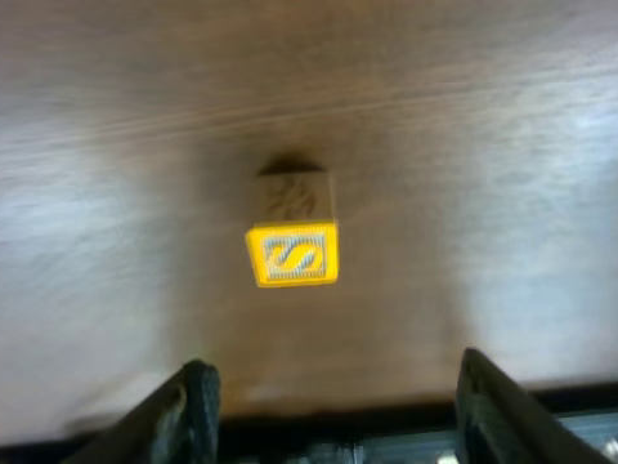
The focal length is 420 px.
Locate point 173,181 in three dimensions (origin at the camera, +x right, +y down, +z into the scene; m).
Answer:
(-0.052, -0.020, 0.163)

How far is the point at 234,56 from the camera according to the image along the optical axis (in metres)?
0.130

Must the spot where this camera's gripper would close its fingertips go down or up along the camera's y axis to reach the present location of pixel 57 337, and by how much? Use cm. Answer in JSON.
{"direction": "down", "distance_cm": 2.5}

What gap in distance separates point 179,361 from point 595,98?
0.247m

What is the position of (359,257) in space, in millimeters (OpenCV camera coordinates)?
(24, 12, 195)

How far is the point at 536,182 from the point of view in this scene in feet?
0.546

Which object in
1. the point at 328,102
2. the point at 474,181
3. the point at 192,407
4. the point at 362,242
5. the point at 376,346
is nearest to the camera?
the point at 192,407

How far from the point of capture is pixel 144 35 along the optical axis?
0.125 m

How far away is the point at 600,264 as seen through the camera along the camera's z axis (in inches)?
7.97

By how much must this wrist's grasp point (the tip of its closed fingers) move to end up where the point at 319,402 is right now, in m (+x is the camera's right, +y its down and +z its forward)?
(0.006, 0.090, 0.207)

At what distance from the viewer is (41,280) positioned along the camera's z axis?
0.202 meters

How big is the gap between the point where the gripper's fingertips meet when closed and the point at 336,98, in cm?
9.1

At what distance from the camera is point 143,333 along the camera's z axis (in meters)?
0.234

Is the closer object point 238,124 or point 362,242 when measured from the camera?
point 238,124

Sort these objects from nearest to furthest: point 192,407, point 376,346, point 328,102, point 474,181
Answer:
1. point 192,407
2. point 328,102
3. point 474,181
4. point 376,346

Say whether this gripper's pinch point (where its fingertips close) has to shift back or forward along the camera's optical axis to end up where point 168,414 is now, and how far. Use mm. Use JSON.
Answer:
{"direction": "back", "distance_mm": 24}

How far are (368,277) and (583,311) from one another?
0.131 meters

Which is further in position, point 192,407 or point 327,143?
point 327,143

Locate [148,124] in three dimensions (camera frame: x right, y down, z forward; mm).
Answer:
(-55, -37, 146)

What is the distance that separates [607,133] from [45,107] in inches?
7.83

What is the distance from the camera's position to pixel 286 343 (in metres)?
0.246

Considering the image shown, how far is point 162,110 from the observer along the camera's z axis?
143mm

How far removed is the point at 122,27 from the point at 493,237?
6.51 inches

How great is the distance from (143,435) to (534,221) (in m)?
0.175

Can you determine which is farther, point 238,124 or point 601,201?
point 601,201

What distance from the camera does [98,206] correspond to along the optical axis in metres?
0.171

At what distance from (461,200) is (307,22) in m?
0.094
